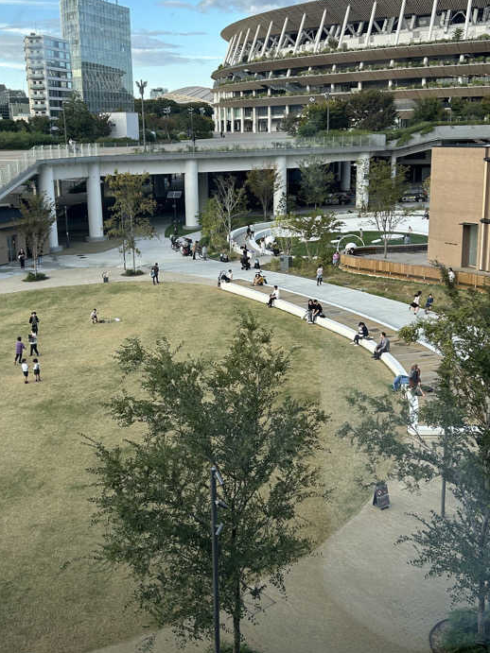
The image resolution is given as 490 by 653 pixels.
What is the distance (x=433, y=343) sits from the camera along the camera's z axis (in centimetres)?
1374

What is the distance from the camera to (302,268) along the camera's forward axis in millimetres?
44656

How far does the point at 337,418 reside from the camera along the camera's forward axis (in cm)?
2220

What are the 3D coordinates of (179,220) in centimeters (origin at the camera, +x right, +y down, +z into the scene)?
(-668, -1076, 7066)

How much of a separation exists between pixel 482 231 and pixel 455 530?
2898cm

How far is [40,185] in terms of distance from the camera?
51.6 metres

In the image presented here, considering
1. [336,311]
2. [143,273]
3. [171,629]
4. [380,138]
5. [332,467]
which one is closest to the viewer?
[171,629]

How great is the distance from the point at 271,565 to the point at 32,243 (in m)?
37.3

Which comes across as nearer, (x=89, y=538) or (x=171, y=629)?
(x=171, y=629)

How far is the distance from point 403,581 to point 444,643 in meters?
1.85

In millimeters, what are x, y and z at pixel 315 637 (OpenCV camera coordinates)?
(1245, 5551, 13067)

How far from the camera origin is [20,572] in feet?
48.4

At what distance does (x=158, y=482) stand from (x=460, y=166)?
33.1 m

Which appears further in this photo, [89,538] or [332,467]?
[332,467]

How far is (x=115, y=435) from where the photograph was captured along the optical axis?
20.9 m

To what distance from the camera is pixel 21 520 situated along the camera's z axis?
16.7m

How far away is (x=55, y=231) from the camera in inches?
2141

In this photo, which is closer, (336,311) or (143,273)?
(336,311)

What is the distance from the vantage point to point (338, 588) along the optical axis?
14.4m

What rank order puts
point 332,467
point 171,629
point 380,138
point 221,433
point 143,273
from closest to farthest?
point 221,433 → point 171,629 → point 332,467 → point 143,273 → point 380,138

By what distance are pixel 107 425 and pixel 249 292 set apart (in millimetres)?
17950

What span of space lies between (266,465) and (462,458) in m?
3.66

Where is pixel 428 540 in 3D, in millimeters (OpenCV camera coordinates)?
(3095, 3613, 12396)
